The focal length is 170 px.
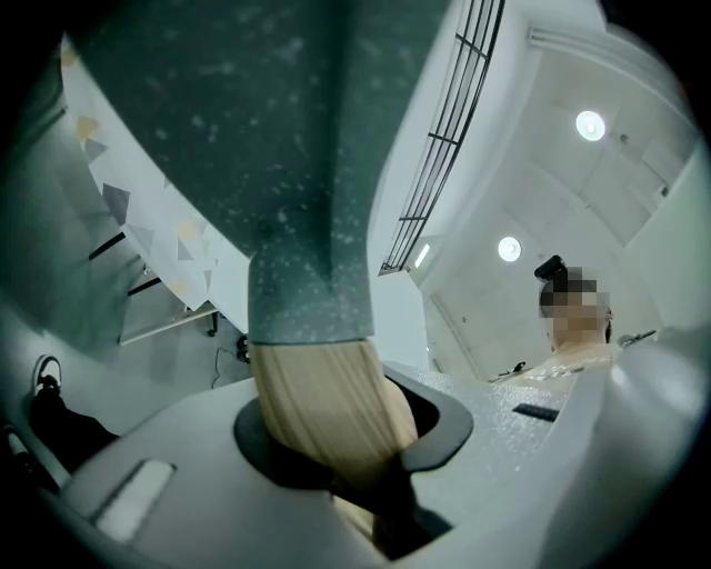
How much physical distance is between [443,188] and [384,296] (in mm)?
2517

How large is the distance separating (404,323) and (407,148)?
10.184 feet

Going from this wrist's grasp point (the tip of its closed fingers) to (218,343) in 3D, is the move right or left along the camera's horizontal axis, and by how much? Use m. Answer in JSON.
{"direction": "left", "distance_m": 1.328}

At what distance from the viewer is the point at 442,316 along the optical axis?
5633 mm

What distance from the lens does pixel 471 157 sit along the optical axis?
2275 mm

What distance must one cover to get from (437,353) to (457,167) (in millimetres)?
6450

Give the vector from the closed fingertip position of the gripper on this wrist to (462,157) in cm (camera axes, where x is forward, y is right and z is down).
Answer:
(212.8, 186.8, -227.1)

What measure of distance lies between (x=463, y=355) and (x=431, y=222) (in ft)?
15.09

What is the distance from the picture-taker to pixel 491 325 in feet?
13.01

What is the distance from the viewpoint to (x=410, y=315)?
11.781ft

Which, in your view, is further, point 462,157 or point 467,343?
point 467,343

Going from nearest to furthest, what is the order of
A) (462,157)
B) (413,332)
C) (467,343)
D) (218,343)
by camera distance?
(218,343), (462,157), (413,332), (467,343)

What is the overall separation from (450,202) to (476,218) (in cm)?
103.0

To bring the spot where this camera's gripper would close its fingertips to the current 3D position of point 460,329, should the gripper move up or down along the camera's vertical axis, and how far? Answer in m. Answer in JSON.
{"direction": "down", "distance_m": 1.545}

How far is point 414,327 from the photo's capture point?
3434mm

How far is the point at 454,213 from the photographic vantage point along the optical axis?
345.3 cm

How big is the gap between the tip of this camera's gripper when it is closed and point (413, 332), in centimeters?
360.6

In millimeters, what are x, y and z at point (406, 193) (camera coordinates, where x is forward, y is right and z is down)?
(2333, 766, -1368)

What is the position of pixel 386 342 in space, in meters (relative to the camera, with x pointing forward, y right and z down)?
(3.072, 0.575, 1.143)

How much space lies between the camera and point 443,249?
433.1cm

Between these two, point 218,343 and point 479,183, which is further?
point 479,183

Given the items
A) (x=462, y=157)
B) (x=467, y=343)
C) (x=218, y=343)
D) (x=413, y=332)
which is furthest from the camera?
(x=467, y=343)

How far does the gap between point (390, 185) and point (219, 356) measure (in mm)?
2879

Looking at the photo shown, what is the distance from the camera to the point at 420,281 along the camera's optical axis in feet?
17.54

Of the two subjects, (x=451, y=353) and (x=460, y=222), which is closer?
(x=460, y=222)

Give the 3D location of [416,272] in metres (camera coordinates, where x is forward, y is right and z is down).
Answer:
(5.558, 2.063, -0.355)

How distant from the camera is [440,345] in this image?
19.533 feet
